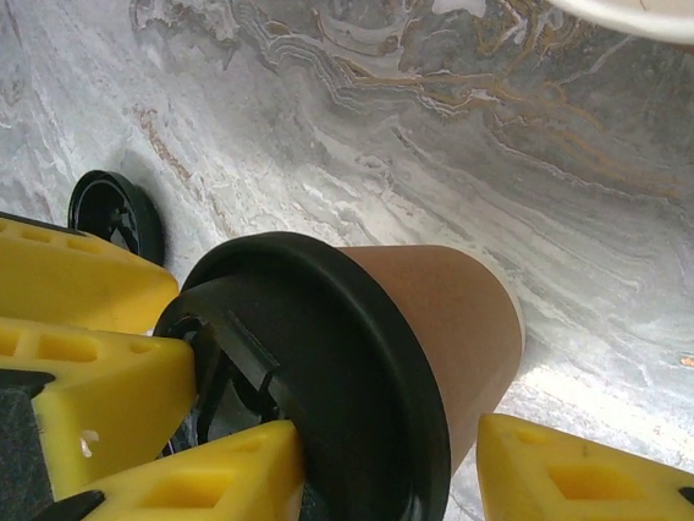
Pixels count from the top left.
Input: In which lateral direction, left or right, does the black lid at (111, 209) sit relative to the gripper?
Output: left
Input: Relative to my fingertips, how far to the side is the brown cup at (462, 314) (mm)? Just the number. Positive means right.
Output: 20
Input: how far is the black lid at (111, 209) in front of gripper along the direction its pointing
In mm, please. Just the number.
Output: 236
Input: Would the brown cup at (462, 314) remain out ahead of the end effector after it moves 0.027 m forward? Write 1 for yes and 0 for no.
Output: 1
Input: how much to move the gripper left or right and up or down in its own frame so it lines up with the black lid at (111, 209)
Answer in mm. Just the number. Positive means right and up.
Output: [-186, -34]
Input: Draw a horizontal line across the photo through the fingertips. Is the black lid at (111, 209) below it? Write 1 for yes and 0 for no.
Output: 0
